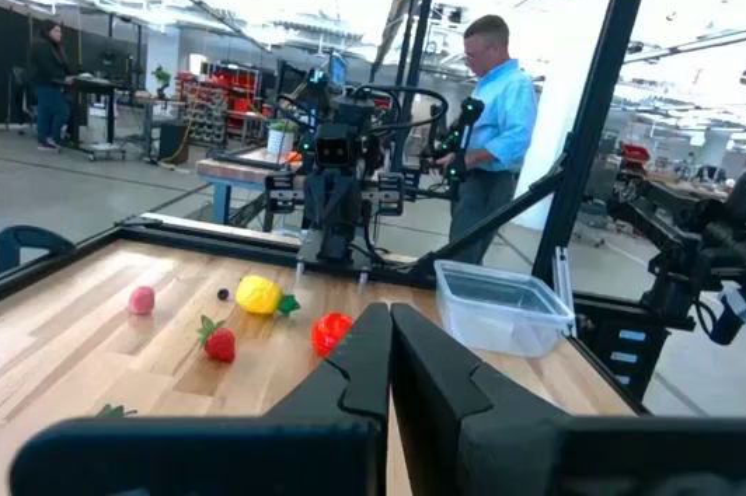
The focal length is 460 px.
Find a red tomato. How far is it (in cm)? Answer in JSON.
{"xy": [331, 327], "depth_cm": 50.0}
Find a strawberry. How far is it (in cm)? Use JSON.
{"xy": [216, 336], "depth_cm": 46.9}
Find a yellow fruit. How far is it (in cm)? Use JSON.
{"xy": [262, 299], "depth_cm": 57.1}
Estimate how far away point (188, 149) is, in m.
4.910
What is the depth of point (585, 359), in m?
0.613
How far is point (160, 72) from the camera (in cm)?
471.3
